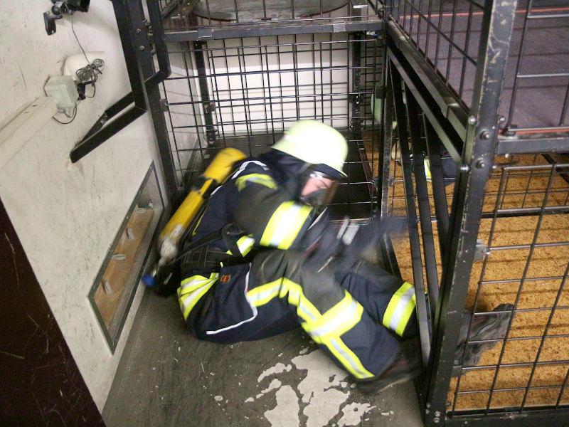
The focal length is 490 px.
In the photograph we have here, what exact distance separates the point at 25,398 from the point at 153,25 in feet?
4.66

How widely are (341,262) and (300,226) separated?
256mm

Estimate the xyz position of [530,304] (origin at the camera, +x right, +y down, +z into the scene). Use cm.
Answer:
(107, 39, 209)

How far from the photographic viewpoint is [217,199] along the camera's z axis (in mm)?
2001

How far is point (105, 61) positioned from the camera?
1943 millimetres

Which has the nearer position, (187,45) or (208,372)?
(208,372)

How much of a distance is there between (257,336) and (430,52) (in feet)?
4.14

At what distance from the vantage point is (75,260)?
1.59 meters

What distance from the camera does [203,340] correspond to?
2.04m

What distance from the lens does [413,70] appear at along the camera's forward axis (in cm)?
170

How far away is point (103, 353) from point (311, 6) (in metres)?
2.09

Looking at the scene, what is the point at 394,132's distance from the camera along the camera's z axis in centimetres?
296

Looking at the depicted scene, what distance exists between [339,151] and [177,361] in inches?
42.1

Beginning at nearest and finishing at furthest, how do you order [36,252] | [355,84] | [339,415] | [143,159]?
[36,252], [339,415], [143,159], [355,84]

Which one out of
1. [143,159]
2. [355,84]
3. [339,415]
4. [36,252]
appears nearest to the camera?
[36,252]

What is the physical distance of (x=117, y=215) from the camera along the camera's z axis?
1.98 metres

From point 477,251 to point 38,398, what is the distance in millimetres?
1238

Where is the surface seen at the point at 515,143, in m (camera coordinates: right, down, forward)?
(0.51, -0.16, 1.07)

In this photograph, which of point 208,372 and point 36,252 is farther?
point 208,372

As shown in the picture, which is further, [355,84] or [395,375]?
[355,84]

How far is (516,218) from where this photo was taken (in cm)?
267

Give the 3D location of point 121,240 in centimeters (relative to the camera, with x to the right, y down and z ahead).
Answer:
(-70, 12, 214)

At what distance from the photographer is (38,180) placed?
1399mm
